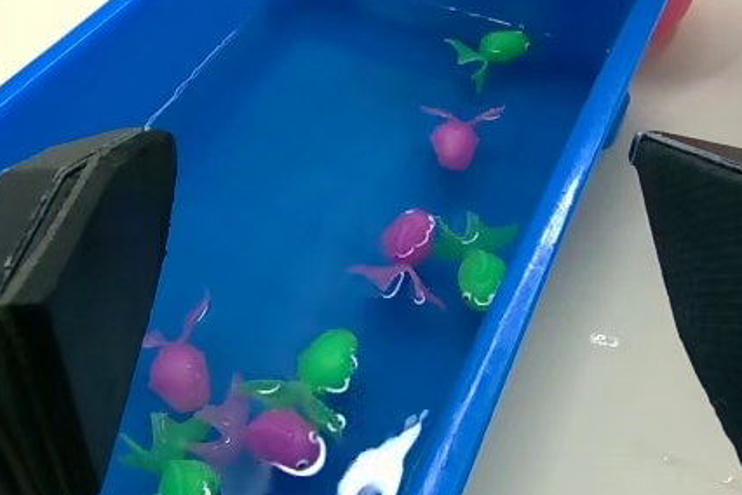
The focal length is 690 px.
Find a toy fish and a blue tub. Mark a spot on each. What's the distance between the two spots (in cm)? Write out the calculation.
Toy fish: at (502, 46), depth ≈ 32.6 cm
Blue tub: at (279, 42), depth ≈ 35.6 cm
Gap in the image plane ≈ 11.0 cm
Depth gap = 35.6 - 32.6 = 3.0 cm
Straight-line distance = √(gap in the image plane² + depth gap²) = √(11.0² + 3.0²) = 11.4 cm
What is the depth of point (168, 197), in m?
0.095
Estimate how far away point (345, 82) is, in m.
0.335
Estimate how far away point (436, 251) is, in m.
0.254
